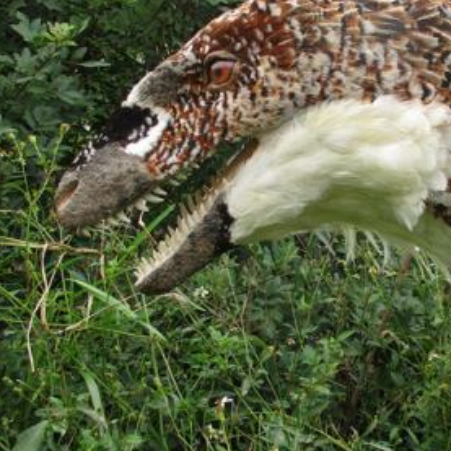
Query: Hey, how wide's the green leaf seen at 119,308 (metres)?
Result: Approximately 0.010 metres.
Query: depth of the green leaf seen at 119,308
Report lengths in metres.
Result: Approximately 1.017 metres.
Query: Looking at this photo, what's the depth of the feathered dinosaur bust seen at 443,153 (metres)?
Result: Approximately 0.658 metres.
